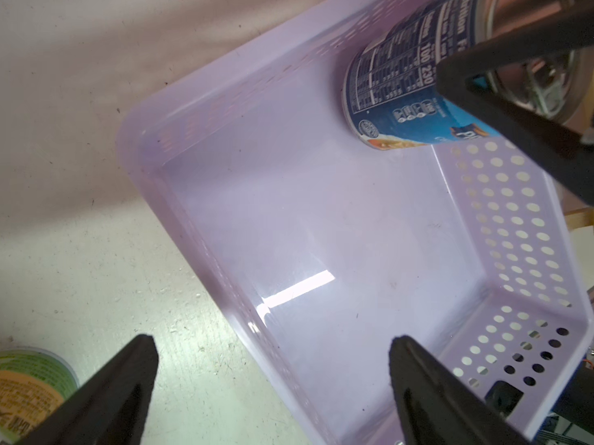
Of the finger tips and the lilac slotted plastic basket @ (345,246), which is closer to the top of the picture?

the lilac slotted plastic basket @ (345,246)

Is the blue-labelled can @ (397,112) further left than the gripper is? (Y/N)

N

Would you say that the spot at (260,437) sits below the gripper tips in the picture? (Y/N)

Y

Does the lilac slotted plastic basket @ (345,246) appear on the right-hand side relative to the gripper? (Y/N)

Y

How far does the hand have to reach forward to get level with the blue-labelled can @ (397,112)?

roughly 12.0 cm

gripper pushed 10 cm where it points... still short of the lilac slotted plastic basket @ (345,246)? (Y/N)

Y

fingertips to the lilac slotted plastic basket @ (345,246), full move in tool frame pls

6.6 cm right; 5.8 cm down; 13.6 cm forward

